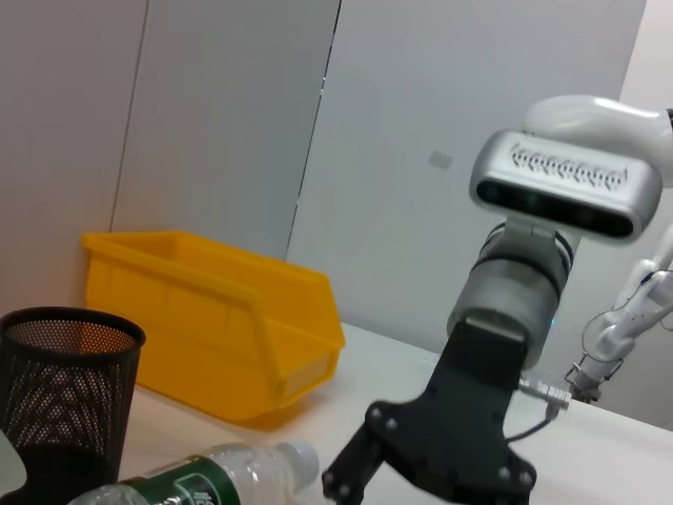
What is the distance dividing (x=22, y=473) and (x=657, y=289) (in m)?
1.791

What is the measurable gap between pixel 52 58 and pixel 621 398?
2285 mm

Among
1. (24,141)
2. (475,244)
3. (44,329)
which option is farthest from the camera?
(475,244)

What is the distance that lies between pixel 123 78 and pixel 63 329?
25.2 cm

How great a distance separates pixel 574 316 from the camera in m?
2.333

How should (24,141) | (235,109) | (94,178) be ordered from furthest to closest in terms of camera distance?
(235,109)
(94,178)
(24,141)

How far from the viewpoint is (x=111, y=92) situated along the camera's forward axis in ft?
1.825

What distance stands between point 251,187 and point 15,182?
36.5 centimetres

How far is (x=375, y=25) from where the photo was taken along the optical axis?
0.900 m

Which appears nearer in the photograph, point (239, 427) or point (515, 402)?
point (239, 427)

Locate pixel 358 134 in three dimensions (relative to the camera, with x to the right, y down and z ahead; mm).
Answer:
(41, -175, 922)

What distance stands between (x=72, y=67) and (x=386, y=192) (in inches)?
19.60

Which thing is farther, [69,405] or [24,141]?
[24,141]

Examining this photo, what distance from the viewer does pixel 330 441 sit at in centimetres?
54.6

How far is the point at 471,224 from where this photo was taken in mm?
878

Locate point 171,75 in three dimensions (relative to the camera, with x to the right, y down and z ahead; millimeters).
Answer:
(-152, -174, 621)

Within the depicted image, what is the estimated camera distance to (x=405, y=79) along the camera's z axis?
0.893 meters

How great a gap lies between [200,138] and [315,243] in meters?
0.311

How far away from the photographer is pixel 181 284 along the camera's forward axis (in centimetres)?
53.1

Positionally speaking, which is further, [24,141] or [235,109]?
[235,109]

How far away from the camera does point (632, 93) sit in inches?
87.54

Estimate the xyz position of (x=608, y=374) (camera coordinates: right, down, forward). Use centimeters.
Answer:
(82.2, 35.0, 190.8)

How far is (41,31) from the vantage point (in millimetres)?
476
